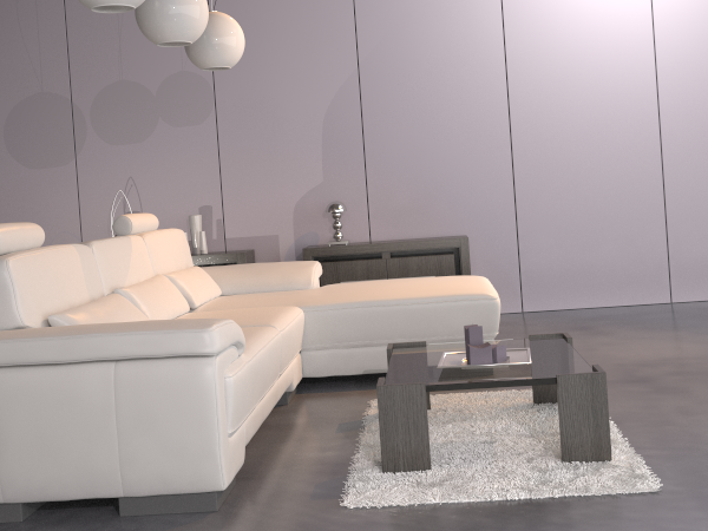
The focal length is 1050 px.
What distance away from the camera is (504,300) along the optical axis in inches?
280

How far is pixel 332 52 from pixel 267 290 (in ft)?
7.63

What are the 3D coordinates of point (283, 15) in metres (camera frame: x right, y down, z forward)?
(-0.48, -1.71, 7.07)

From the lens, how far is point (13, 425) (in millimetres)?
3007

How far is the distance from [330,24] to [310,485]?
4482 millimetres

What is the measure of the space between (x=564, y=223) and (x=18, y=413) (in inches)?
186

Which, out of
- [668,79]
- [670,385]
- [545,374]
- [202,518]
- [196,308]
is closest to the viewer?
[202,518]

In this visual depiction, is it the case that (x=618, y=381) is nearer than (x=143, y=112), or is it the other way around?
(x=618, y=381)

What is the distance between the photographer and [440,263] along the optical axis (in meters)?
6.70

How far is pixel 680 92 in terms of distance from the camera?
6921mm

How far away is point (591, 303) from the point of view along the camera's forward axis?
7064 millimetres

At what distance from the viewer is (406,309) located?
186 inches

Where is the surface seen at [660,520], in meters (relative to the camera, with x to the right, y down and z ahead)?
(0.77, 0.64, 2.65)

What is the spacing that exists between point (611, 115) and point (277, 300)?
317 centimetres

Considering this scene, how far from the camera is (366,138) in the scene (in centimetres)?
709

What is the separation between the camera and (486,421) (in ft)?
12.6

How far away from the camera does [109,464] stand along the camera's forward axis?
9.84 ft

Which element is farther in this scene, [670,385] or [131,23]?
[131,23]

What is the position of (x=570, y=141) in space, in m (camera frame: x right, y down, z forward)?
(1.46, -0.84, 7.00)

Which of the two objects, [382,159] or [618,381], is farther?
[382,159]

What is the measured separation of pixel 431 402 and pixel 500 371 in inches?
35.7

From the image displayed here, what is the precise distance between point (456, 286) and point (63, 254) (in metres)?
1.94

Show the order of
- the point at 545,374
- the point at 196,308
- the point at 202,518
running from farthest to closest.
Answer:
the point at 196,308
the point at 545,374
the point at 202,518
